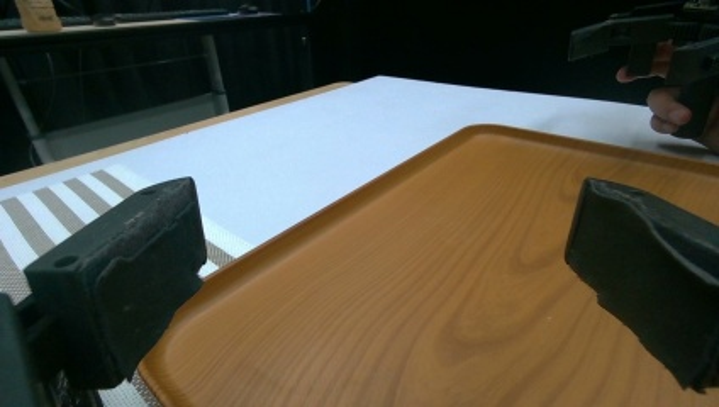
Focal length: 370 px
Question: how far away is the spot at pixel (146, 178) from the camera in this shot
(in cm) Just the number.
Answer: 33.7

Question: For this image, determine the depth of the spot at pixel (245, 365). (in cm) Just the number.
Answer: 15.8

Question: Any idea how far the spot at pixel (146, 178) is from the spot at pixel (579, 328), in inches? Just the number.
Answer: 13.8

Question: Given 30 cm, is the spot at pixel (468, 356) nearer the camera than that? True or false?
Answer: true

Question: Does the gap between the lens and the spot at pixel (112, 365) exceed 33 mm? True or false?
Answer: true

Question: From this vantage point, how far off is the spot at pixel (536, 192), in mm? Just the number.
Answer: 284

